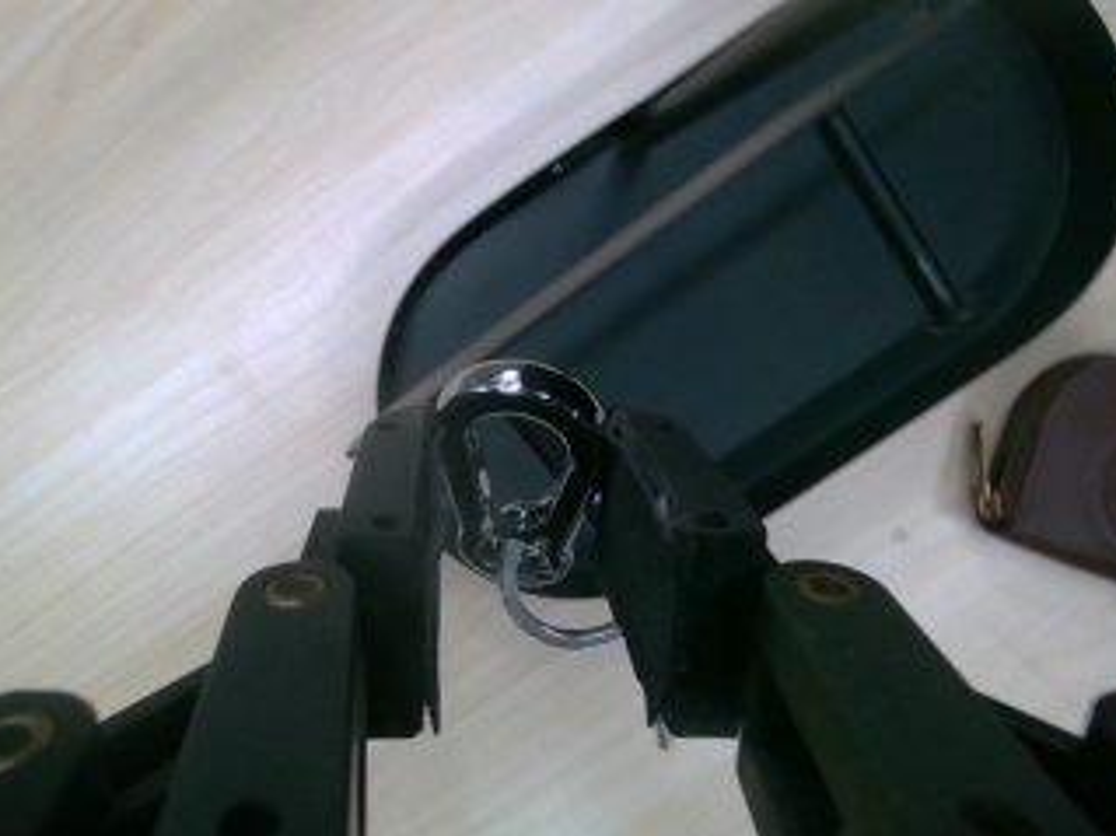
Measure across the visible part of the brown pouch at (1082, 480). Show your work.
Real span: about 8.0 cm
Edges: (1082, 358), (1082, 564)
Span in pixels = 564 - 358 = 206 px
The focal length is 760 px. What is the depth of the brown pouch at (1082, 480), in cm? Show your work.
Depth = focal length * real span / span in pixels = 760 * 8.0 / 206 = 29.5 cm
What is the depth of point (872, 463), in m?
0.309
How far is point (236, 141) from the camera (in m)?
0.287
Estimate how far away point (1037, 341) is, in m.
0.304
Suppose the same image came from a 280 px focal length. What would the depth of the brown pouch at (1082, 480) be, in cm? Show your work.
Depth = focal length * real span / span in pixels = 280 * 8.0 / 206 = 10.9 cm
